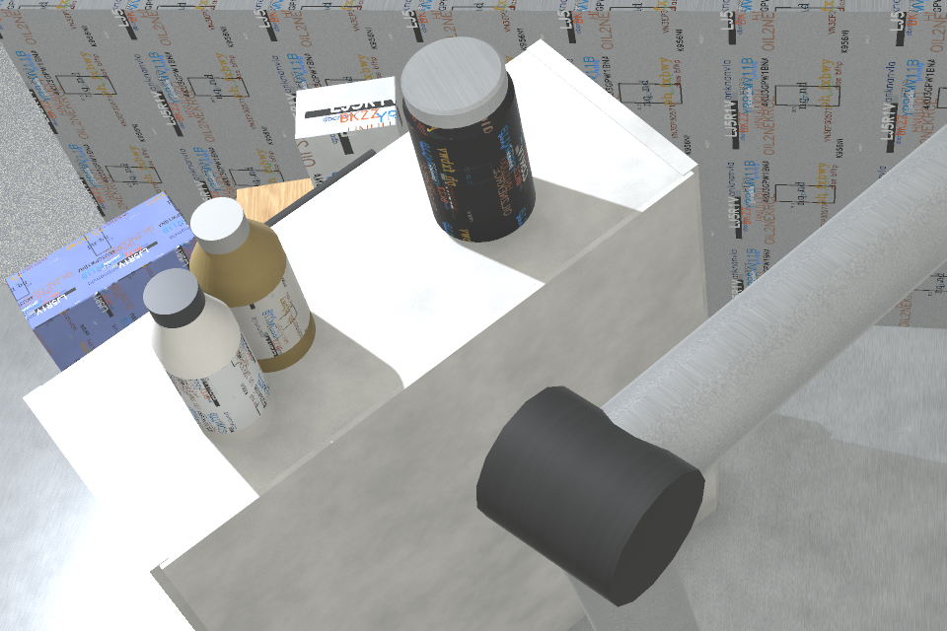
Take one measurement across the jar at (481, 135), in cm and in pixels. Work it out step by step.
Physical span ~ 6.3 cm
Edges: (415, 152), (521, 126)
Apparent span = sqrt((521 - 415)**2 + (152 - 126)**2) = 109 px
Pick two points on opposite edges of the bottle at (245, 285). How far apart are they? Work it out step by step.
Physical span ~ 4.4 cm
Edges: (221, 300), (287, 259)
Apparent span = sqrt((287 - 221)**2 + (300 - 259)**2) = 78 px
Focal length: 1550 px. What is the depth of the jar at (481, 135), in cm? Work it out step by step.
Depth = focal length * physical span / apparent span = 1550 * 6.3 / 109 = 89.6 cm
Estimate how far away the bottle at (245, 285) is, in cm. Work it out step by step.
Depth = focal length * physical span / apparent span = 1550 * 4.4 / 78 = 87.4 cm
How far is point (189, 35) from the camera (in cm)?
168.0
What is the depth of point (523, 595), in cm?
119.4
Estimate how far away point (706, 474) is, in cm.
127.4
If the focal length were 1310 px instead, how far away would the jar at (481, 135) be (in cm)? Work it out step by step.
Depth = focal length * physical span / apparent span = 1310 * 6.3 / 109 = 75.7 cm
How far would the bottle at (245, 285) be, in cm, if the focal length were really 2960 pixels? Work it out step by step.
Depth = focal length * physical span / apparent span = 2960 * 4.4 / 78 = 167.0 cm
